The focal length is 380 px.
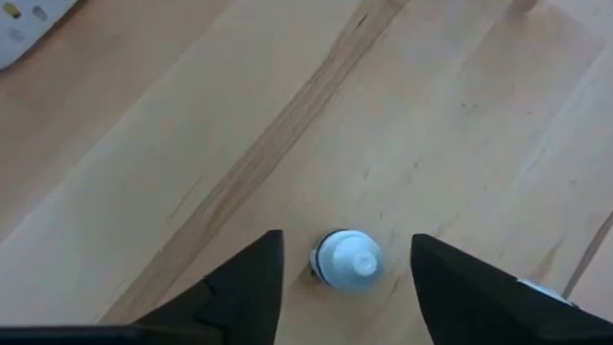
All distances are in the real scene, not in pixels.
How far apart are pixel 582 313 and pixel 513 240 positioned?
8.9 centimetres

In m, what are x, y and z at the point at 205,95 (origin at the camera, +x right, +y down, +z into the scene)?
(-0.038, -0.029, 0.145)

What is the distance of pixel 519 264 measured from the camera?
0.142 metres

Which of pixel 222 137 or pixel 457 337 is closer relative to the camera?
pixel 457 337

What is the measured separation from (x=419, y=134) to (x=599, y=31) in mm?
98

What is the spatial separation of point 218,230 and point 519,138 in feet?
0.405

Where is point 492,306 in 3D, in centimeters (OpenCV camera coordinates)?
(3.3, 2.4, 6.5)

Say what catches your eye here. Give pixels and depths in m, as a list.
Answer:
- small dropper bottle [347,260]: 0.097 m

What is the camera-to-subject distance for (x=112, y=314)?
0.129 metres

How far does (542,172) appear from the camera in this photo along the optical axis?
150 millimetres

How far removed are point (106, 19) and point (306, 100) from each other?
3.25 inches

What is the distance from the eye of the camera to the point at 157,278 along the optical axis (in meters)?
0.132

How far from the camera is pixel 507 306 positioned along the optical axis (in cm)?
6.3

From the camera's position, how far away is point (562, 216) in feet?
0.483

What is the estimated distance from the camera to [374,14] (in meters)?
0.157

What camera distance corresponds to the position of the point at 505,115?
0.502 feet

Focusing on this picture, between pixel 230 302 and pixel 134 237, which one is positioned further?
pixel 134 237

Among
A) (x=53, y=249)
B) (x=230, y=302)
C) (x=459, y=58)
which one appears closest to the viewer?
(x=230, y=302)
